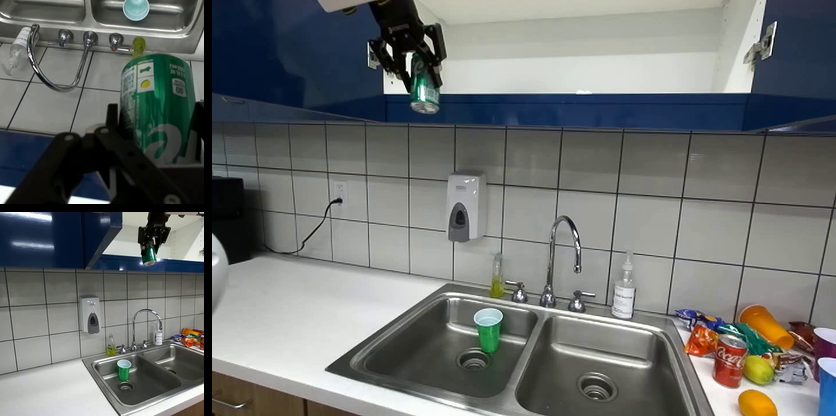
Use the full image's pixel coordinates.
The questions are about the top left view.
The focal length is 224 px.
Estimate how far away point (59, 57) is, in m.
0.934
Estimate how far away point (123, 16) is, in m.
0.884
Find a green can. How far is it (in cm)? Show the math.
Location: (161, 105)
Edge pixels: (120, 113), (194, 107)
Size in pixels = sqrt((194 - 120)^2 + (113 - 107)^2) = 74 px
True size ≈ 5.0 cm
Distance from the camera = focal length * true size / size in pixels = 224 * 5.0 / 74 = 15.1 cm
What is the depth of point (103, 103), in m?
0.786
